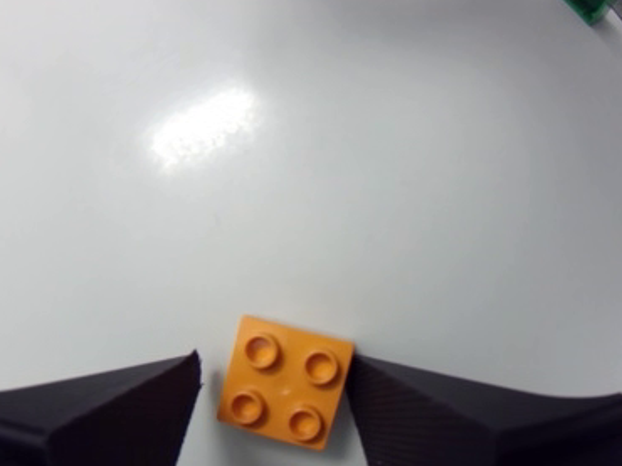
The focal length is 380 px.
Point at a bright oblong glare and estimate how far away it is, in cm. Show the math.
Location: (200, 127)
Edge pixels: (153, 154), (253, 104)
Size in pixels = √((253 − 153)² + (154 − 104)²) = 112 px
True size ≈ 4.1 cm
Distance from the camera = focal length × true size / size in pixels = 380 × 4.1 / 112 = 13.9 cm
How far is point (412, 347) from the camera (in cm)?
11.2
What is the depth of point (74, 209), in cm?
13.6
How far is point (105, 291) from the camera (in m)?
0.129
